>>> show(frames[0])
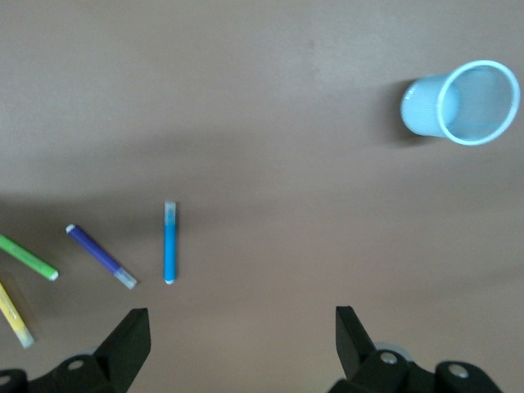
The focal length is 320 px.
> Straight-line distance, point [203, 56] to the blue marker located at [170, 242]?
26.9 centimetres
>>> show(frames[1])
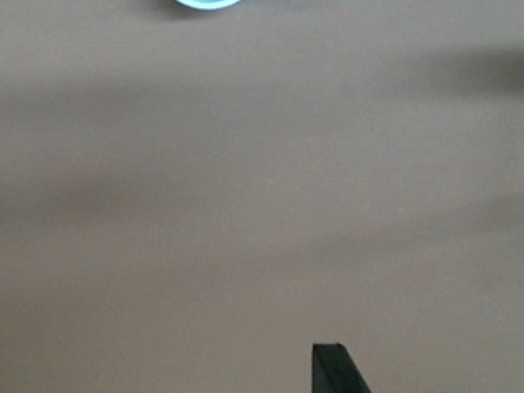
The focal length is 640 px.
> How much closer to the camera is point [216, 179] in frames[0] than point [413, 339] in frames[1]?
24.0 centimetres
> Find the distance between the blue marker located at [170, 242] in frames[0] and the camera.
47.8 centimetres
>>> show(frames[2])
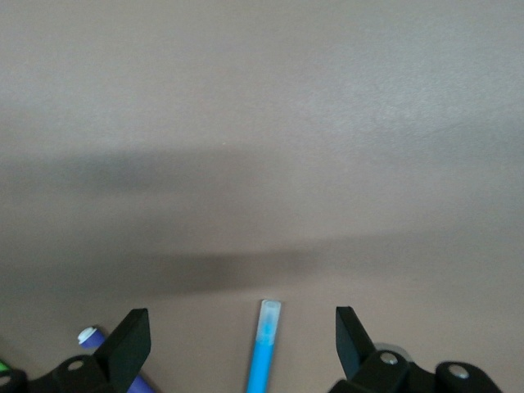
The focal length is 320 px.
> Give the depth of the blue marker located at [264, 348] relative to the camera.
26.1 centimetres
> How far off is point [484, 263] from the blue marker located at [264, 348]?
19.1 centimetres
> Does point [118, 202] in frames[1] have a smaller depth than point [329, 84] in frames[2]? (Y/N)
N
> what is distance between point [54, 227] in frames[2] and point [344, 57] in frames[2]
25.9 centimetres
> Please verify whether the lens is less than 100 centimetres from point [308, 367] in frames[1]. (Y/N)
Y
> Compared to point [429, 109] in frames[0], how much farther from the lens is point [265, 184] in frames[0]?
9.9 centimetres
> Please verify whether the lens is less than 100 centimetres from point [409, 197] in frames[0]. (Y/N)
Y
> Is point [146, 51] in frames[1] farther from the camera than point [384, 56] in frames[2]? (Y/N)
Y
